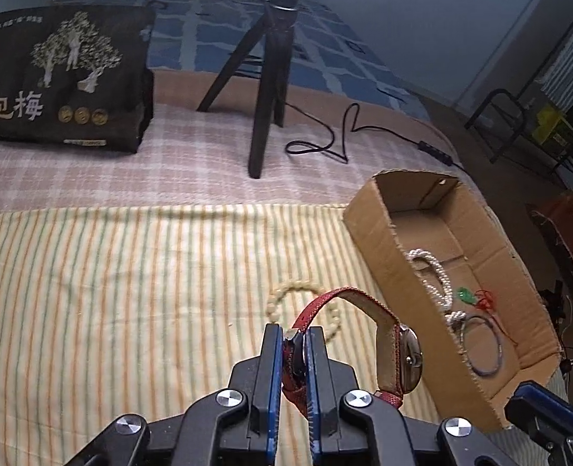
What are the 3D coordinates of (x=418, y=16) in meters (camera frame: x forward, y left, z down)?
(1.353, -0.692, -1.173)

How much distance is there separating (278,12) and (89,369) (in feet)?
1.07

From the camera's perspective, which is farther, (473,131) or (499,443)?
(473,131)

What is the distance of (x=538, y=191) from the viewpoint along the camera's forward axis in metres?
1.68

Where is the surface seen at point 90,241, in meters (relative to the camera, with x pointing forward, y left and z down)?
(0.227, 0.157, 0.005)

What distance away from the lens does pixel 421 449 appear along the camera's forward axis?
0.06 meters

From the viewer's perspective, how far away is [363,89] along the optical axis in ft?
2.06

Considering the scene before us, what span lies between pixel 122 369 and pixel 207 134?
26.4 centimetres

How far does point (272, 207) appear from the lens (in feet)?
1.00

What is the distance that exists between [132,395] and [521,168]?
239.4cm

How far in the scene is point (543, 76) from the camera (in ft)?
4.03

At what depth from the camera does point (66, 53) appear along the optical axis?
210 millimetres

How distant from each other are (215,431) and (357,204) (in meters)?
0.27

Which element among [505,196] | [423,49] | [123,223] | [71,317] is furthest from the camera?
[423,49]

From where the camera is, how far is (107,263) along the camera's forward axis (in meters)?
0.22

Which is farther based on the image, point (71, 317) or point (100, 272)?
point (100, 272)

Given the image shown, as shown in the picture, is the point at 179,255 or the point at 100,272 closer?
the point at 100,272

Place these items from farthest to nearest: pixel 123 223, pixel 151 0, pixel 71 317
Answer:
1. pixel 151 0
2. pixel 123 223
3. pixel 71 317

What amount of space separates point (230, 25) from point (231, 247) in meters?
0.65

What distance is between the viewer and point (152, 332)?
0.675ft

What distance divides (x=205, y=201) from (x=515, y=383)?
14.70 inches

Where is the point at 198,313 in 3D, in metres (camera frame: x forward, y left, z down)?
(0.226, 0.064, 0.058)

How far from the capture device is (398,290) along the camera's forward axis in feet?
0.86
